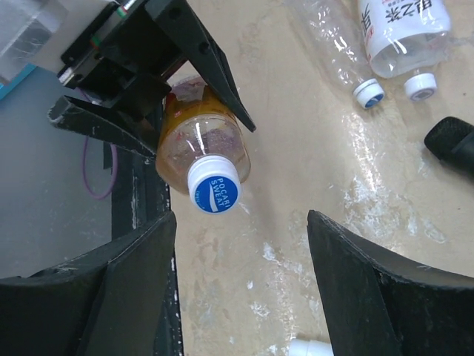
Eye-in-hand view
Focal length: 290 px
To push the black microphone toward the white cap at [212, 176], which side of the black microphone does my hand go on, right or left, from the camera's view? Right.
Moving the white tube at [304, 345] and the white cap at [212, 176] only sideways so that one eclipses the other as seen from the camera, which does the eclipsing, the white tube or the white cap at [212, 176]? The white cap.
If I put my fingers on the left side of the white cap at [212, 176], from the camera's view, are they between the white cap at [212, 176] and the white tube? No.
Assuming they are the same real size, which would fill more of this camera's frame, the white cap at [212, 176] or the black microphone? The white cap.
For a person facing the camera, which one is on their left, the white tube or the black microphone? The black microphone.
